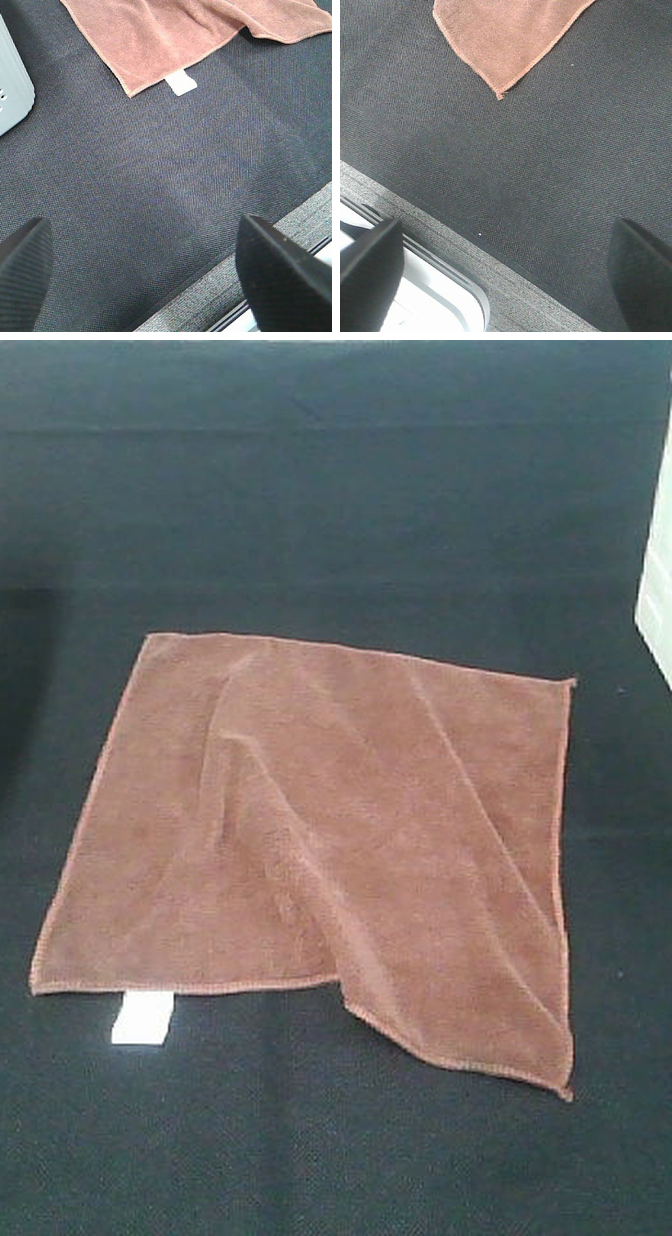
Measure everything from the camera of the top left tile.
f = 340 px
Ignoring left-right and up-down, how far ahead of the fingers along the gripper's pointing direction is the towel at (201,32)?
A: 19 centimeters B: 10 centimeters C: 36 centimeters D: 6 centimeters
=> C: 36 centimeters
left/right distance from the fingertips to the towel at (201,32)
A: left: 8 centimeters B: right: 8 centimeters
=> B: right: 8 centimeters
